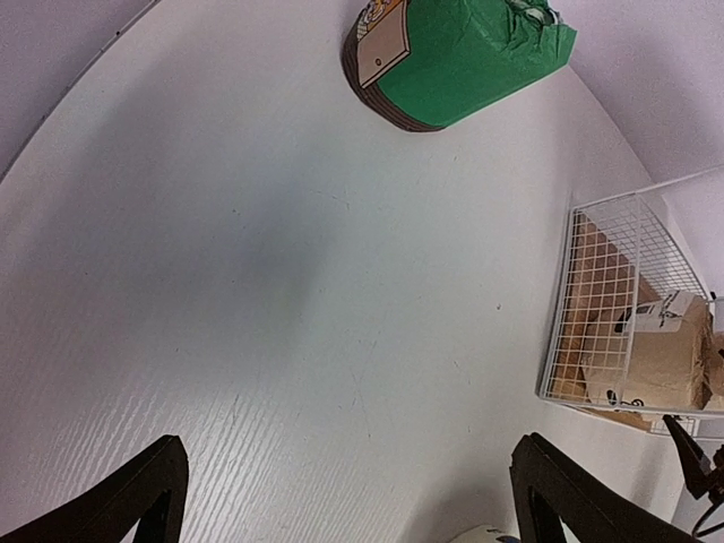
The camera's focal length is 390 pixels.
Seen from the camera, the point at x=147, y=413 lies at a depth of 18 cm.
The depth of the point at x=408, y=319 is 26 cm.
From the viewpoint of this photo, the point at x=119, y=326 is 18 cm away.
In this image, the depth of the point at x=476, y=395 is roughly 27 cm.
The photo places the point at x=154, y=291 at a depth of 19 cm.
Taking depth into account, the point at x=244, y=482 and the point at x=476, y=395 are 18 cm apart.
